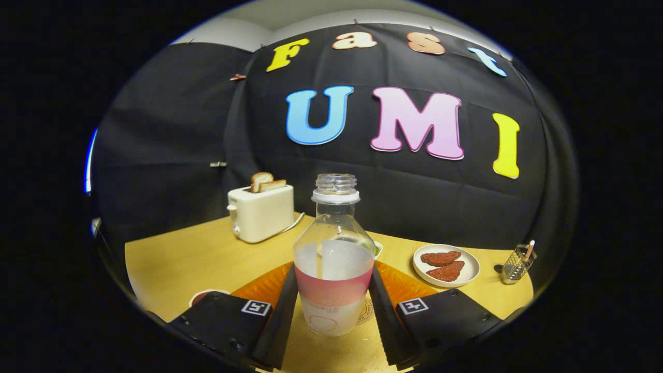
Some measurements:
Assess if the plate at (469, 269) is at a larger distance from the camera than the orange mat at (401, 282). Yes.
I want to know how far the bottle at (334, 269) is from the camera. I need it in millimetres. Approx. 97 millimetres.
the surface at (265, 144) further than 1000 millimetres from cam No.
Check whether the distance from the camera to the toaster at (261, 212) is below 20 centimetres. No.
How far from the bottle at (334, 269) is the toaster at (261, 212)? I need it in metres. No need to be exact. Approx. 0.42 metres.
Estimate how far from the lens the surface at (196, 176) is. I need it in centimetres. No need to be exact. Approx. 76 centimetres.
